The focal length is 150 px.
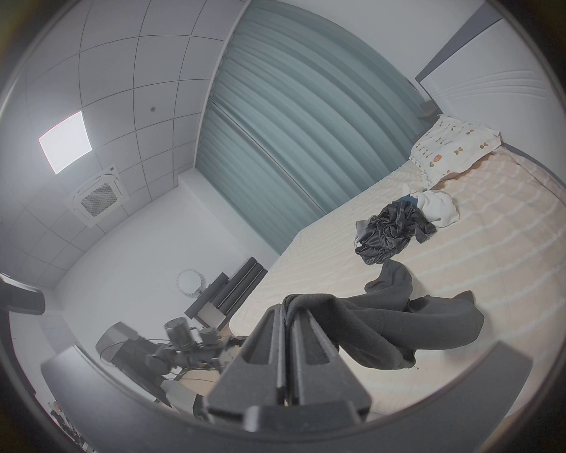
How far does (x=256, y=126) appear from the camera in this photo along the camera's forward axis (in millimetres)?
1816

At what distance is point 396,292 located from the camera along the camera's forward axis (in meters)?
0.32

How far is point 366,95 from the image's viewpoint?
3.396 feet

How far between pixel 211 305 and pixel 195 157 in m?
3.03

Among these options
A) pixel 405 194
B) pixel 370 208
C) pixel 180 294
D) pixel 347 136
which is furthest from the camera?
pixel 180 294

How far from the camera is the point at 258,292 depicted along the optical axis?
1.35 meters

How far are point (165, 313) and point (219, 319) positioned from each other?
1.04 meters

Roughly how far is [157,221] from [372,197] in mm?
3690

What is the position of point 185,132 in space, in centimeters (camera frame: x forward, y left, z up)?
(209.6, 166.9, 162.5)

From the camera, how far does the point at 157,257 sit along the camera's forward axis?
8.024 ft

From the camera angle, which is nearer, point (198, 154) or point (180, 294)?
point (180, 294)

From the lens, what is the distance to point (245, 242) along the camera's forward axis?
3086mm

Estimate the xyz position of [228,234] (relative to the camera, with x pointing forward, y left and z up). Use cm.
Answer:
(309.2, 113.3, -17.1)

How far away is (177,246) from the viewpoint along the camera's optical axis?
2.72 meters

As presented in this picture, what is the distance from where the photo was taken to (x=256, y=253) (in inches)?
122.89

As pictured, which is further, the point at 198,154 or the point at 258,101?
the point at 198,154

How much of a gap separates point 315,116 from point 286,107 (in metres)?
0.38

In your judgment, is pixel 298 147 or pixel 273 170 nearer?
pixel 298 147

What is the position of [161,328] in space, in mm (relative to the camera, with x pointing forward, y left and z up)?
(2009, 2206, -1853)

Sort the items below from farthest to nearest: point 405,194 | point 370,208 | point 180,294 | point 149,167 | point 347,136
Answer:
1. point 180,294
2. point 149,167
3. point 347,136
4. point 370,208
5. point 405,194

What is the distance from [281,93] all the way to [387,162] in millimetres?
1386

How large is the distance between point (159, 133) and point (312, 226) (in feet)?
8.59

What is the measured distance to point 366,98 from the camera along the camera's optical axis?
1047 mm
